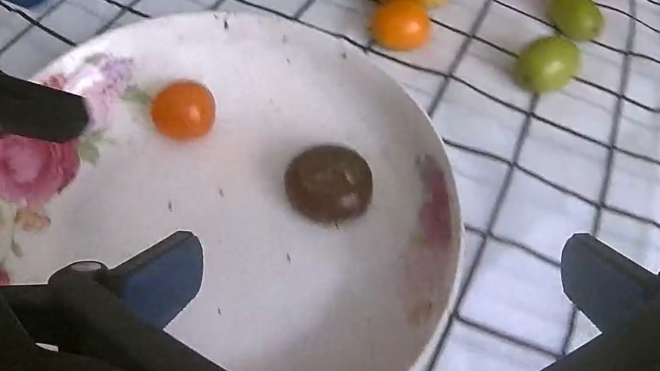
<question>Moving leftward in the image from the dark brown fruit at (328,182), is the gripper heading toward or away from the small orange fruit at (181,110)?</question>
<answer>toward</answer>
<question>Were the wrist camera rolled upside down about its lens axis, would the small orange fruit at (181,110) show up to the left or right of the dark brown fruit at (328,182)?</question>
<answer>right</answer>
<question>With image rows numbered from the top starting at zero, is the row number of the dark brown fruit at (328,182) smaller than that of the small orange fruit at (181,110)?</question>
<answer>no</answer>
